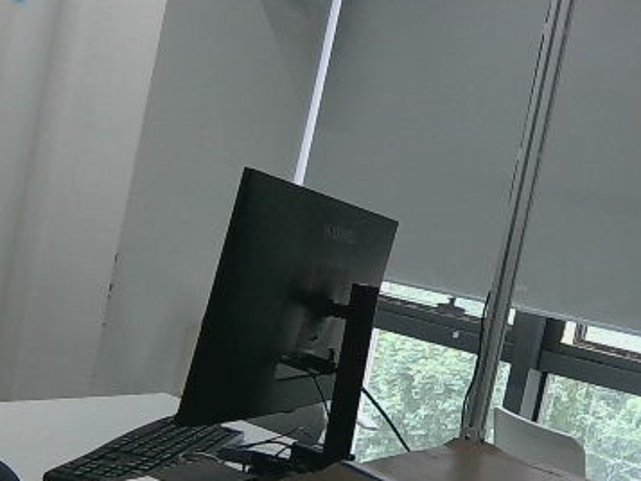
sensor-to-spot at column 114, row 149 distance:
2.23 m
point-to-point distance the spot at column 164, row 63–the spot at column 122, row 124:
0.19 m
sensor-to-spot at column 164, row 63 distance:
2.23 m
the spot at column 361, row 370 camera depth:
1.17 m
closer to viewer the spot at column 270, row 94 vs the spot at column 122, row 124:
the spot at column 122, row 124
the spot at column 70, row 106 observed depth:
2.32 m
